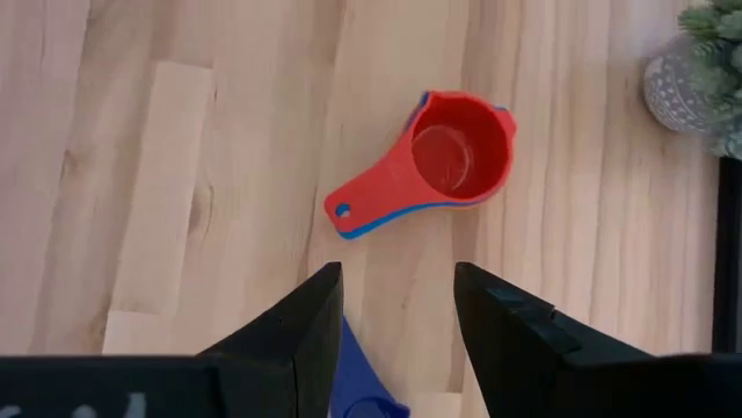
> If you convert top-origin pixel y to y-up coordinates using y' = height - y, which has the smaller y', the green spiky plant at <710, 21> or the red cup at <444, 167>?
The red cup.
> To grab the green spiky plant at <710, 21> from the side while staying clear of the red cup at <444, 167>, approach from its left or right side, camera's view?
Right.
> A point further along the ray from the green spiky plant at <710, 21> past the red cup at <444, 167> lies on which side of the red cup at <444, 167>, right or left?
Left.
